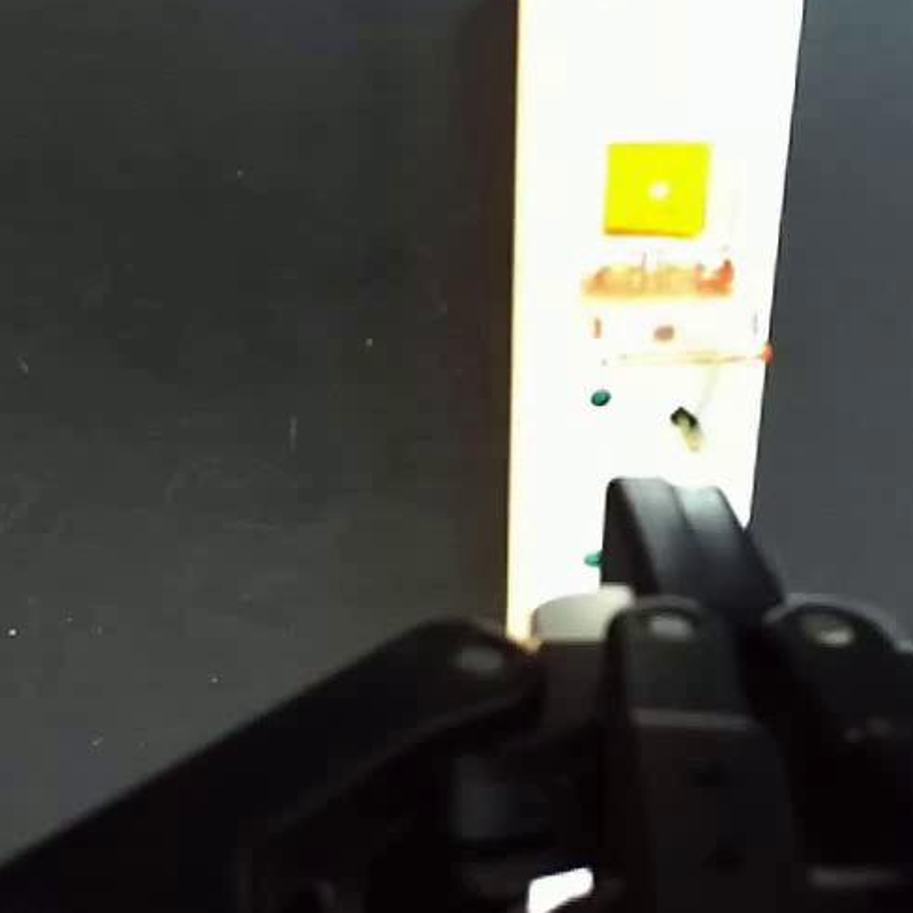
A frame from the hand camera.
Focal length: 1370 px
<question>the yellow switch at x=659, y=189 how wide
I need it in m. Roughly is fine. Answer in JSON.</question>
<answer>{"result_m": 0.02}</answer>
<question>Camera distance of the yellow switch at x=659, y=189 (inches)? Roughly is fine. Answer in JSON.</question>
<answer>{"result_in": 11}</answer>
